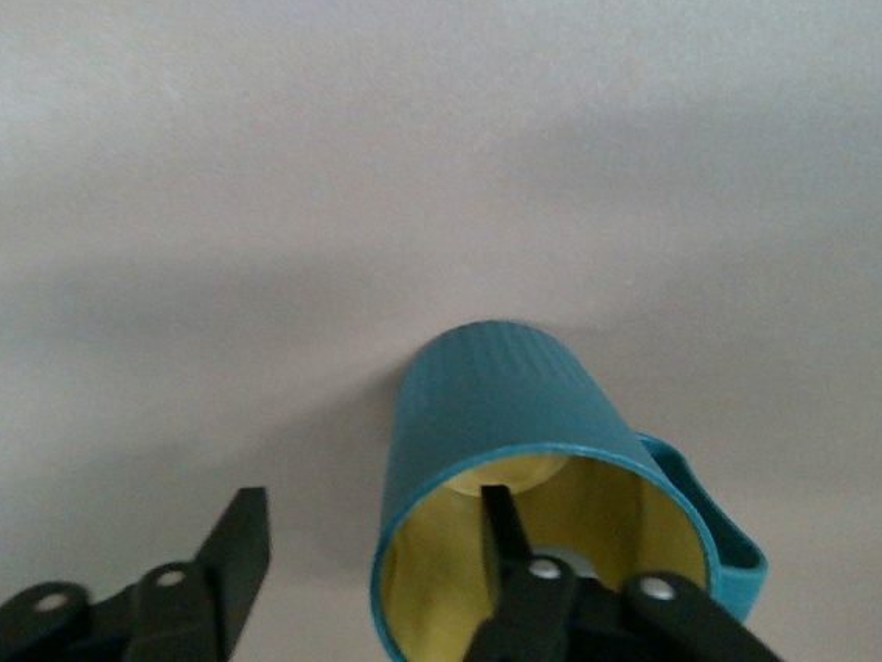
The side-to-side move that centers the gripper on the teal cup is 3.1 cm to the right.
Aligning the fingers with the teal cup, as seen in the wrist camera, takes a vertical move of 3.4 cm up.
Relative to the camera, the teal cup sits at a depth of 14.6 cm.
